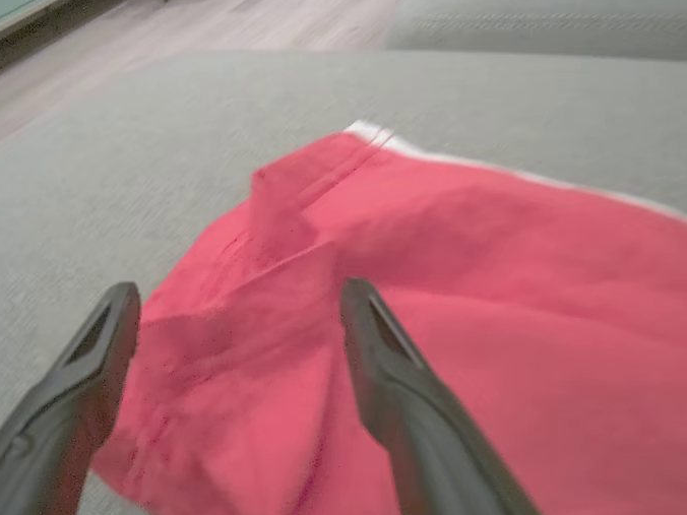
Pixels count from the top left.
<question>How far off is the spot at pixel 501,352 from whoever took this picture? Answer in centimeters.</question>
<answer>12.8 centimeters.</answer>
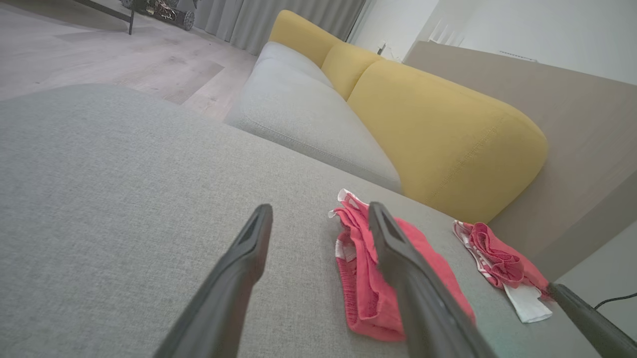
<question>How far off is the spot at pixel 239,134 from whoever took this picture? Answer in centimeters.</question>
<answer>42.2 centimeters.</answer>
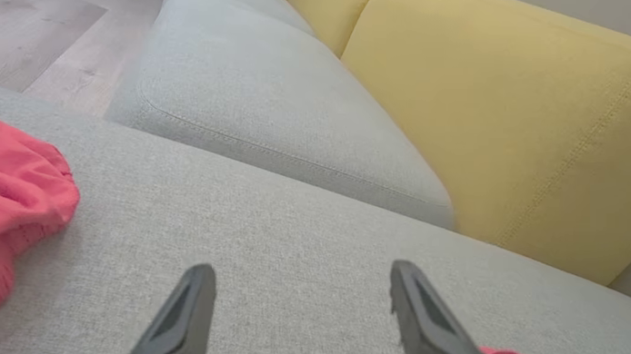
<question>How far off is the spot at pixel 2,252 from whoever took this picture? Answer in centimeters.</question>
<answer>18.9 centimeters.</answer>
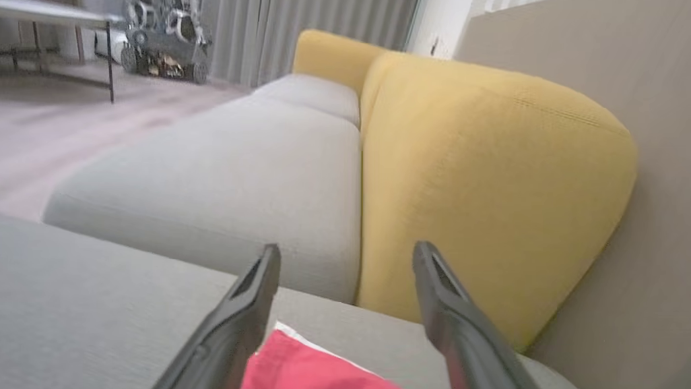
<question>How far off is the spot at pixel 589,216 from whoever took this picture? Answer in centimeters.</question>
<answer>44.1 centimeters.</answer>
